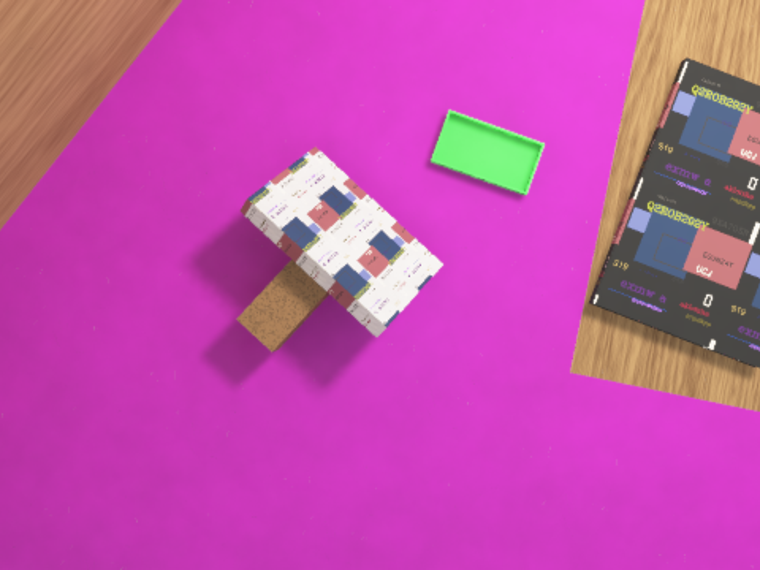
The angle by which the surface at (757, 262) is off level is 0 deg.
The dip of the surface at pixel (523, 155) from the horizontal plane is 0 deg.
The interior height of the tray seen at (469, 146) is 8 mm.
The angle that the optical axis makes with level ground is 89 deg.
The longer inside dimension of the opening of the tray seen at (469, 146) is 90 mm.
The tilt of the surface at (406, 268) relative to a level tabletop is 43 deg.
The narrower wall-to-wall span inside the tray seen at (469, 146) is 46 mm.
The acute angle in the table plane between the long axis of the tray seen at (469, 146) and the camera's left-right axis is 20 deg.
